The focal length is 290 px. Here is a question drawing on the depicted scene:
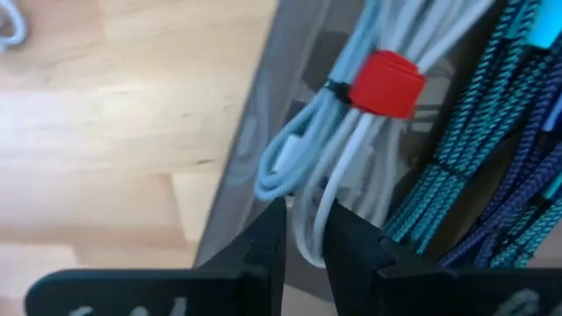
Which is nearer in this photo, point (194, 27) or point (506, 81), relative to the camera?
point (506, 81)

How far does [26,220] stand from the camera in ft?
0.589

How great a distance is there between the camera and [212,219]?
15.6cm

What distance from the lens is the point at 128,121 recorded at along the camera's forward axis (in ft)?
0.484

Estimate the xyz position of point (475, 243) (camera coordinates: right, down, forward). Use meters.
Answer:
(0.083, 0.036, 0.119)

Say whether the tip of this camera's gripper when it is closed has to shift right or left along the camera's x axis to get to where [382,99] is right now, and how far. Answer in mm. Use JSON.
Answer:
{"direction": "right", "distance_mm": 24}

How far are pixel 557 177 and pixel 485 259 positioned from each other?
41mm

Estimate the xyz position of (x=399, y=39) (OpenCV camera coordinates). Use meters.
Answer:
(0.041, -0.041, 0.096)

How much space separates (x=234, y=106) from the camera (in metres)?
0.136

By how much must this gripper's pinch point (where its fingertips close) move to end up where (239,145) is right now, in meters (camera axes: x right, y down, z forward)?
(-0.030, -0.025, 0.032)

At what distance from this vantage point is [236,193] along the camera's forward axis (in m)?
0.149

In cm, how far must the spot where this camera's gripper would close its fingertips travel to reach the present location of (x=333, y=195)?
1.7

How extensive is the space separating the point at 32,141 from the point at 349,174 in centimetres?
17.6

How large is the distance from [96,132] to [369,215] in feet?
0.481

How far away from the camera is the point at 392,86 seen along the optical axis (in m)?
0.093

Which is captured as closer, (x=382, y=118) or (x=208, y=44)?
(x=382, y=118)

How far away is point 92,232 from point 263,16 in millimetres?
160

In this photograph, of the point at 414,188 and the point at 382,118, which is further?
the point at 414,188

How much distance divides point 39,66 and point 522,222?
237 millimetres

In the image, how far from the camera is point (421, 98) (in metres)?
0.121

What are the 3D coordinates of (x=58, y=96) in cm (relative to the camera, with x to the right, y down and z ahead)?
(-11.7, -3.3, 15.0)

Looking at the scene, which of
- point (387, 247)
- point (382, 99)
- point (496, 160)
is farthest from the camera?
point (496, 160)

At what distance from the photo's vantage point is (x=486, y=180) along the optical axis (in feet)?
0.403

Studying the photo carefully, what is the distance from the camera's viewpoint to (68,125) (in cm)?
15.4

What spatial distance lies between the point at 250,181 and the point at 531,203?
4.71 inches

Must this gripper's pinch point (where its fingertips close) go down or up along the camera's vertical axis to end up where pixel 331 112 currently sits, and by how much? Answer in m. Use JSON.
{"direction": "up", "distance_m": 0.035}

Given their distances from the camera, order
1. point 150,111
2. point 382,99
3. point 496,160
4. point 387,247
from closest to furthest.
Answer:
1. point 387,247
2. point 382,99
3. point 496,160
4. point 150,111
